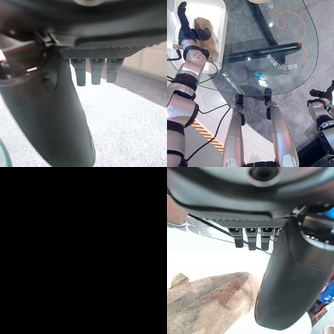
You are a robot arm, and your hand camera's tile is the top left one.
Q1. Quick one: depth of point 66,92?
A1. 0.07 metres from the camera.

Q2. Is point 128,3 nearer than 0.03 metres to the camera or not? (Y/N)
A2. N

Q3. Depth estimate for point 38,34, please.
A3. Approximately 0.05 metres.

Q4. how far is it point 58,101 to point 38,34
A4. Looks like 0.03 metres.

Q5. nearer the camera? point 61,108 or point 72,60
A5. Pretty sure it's point 61,108.

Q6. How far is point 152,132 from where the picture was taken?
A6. Close to 0.51 metres.

